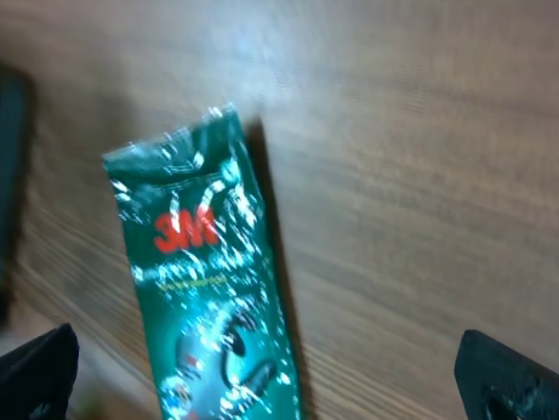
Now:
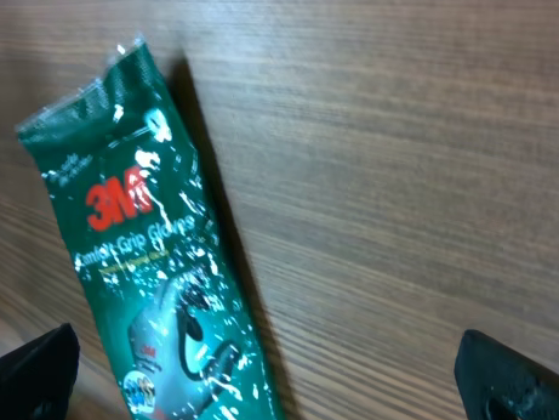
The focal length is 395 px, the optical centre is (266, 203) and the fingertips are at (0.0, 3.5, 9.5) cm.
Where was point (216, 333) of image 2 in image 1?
[258, 352]
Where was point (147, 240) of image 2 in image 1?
[208, 267]
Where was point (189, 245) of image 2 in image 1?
[245, 276]
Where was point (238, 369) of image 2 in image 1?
[273, 385]
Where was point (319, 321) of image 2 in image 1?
[347, 351]
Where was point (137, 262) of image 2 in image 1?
[196, 284]
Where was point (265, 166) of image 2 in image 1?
[318, 221]
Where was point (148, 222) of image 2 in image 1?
[211, 252]
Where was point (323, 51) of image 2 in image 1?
[378, 142]
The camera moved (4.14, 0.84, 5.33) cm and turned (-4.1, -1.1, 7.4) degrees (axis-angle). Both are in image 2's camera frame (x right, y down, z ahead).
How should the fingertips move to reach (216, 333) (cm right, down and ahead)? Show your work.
In image 1: (258, 352)
Lens distortion: small
With the camera's turn undone = (258, 352) rotated by (4.1, 1.1, -7.4) degrees = (283, 320)
Parallax in x = 283 - 216 = 67 px
Pixels from centre = 283 - 266 = 17 px
Depth = (focal length × move right - pixels from centre × move ahead) / parallax = (395 × 4.14 - 17 × 5.33) / 67 = (1635.3 - 90.61) / 67 = 1544.69 / 67 = 23.1 cm
Right of the camera = (x - centre x) × depth / focal length = (216 - 266) × 23.1 / 395 = -2.9 cm
Down from the camera = (y - centre y) × depth / focal length = (333 - 203) × 23.1 / 395 = 7.6 cm
From the fingertips = (right, down, depth) - fingertips = (-2.9, 7.6, 23.1) - (0.0, 3.5, 9.5) = (-2.9, 4.1, 13.6) cm
Between the fingers? no
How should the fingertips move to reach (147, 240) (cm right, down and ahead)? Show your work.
In image 1: (208, 267)
Lens distortion: small
With the camera's turn undone = (208, 267) rotated by (4.1, 1.1, -7.4) degrees = (223, 245)
Parallax in x = 223 - 147 = 76 px
Pixels from centre = 223 - 266 = -43 px
Depth = (focal length × move right - pixels from centre × move ahead) / parallax = (395 × 4.14 - (-43) × 5.33) / 76 = (1635.3 - (-229.19)) / 76 = 1864.49 / 76 = 24.5 cm
Right of the camera = (x - centre x) × depth / focal length = (147 - 266) × 24.5 / 395 = -7.4 cm
Down from the camera = (y - centre y) × depth / focal length = (240 - 203) × 24.5 / 395 = 2.3 cm
From the fingertips = (right, down, depth) - fingertips = (-7.4, 2.3, 24.5) - (0.0, 3.5, 9.5) = (-7.4, -1.2, 15.0) cm
Between the fingers? no
